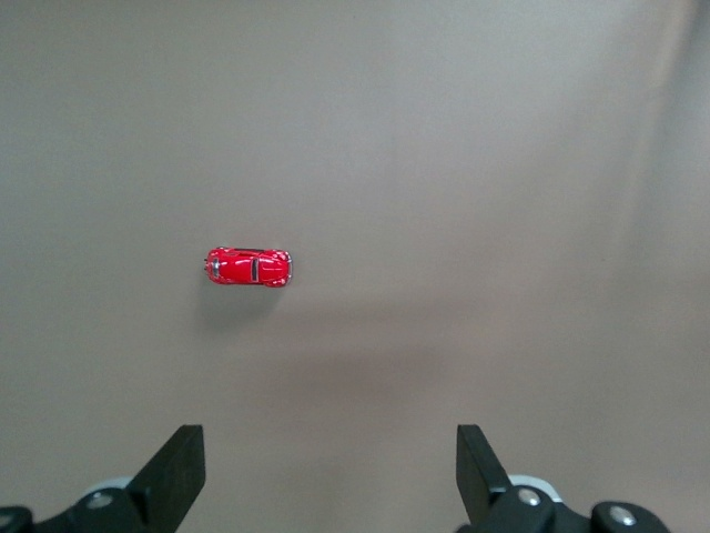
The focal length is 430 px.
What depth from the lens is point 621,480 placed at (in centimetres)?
60.1

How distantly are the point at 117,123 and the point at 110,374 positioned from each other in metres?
0.331

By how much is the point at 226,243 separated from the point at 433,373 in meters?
0.323

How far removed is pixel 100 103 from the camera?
1.731 ft

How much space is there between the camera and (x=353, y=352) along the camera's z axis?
57.8 cm

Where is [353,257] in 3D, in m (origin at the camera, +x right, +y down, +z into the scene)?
(-0.007, -0.018, 0.558)

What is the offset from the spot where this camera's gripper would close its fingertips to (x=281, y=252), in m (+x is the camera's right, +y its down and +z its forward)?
(-0.088, -0.086, 0.382)

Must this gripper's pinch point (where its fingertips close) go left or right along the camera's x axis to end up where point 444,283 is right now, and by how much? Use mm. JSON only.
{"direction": "right", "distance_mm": 122}

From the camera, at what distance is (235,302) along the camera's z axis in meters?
0.570

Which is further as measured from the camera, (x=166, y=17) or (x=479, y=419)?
(x=479, y=419)

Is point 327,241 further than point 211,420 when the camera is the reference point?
No

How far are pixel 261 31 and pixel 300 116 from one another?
0.355 feet

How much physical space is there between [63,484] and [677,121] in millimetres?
950

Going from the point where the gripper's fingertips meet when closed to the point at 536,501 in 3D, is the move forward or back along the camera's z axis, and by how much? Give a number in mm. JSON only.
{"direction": "back", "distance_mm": 62}

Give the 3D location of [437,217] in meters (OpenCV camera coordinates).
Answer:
(0.101, -0.069, 0.548)

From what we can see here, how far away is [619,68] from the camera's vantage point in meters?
0.517

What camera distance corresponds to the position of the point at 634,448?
0.594 metres

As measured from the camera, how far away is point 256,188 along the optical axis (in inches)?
21.48

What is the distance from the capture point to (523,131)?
53.1 cm

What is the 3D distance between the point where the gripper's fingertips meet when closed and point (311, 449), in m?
0.476

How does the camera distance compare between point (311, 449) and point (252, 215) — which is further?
point (311, 449)

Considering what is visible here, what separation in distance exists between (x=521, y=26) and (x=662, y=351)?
459mm

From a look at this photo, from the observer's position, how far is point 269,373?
58.3cm

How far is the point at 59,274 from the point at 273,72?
0.383 metres

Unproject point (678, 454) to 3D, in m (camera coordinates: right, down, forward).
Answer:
(0.447, 0.256, 0.595)
